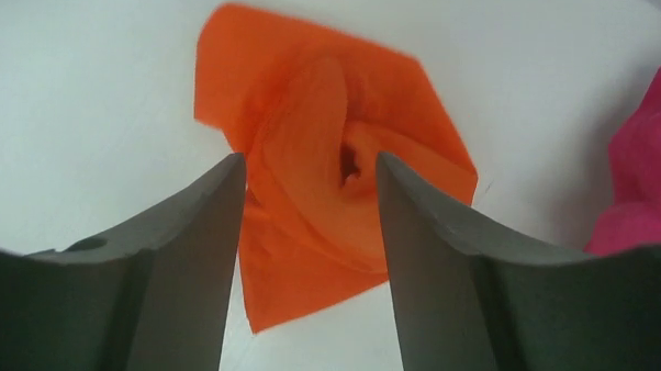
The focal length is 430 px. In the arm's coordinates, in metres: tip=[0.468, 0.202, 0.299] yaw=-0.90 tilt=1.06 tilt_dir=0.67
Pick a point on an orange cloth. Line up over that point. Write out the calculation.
Orange cloth: pixel (307, 98)
Going straight down, the gripper lands at: (311, 190)
Error right in the picture ~ -0.003 m
Error up in the picture ~ 0.086 m
Picture right, in the arm's axes = (cos(yaw), sin(yaw)) = (cos(-0.90), sin(-0.90)) = (0.622, -0.783)
Picture up, in the arm's axes = (-sin(yaw), cos(yaw)) = (0.783, 0.622)
Move = error right * picture right + error up * picture up = -0.003 * (0.622, -0.783) + 0.086 * (0.783, 0.622) = (0.065, 0.056) m
New position = tip + move = (0.468, 0.202) + (0.065, 0.056) = (0.533, 0.258) m
Length of the move = sqrt(0.065**2 + 0.056**2) = 0.086 m
Already lined up (within 0.02 m)? 0.086 >= 0.02, so no
